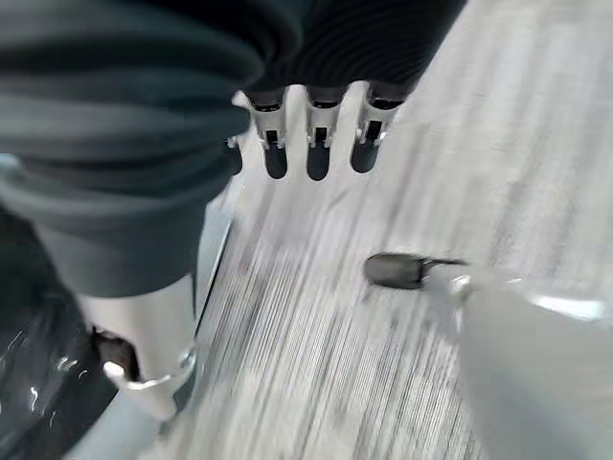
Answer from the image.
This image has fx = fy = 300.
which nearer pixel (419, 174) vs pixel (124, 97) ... pixel (124, 97)
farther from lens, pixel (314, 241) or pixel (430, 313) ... pixel (314, 241)
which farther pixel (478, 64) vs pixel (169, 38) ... pixel (478, 64)
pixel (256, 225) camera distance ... 668 mm
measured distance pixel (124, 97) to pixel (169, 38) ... 10 mm
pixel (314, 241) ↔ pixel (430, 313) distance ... 251 mm
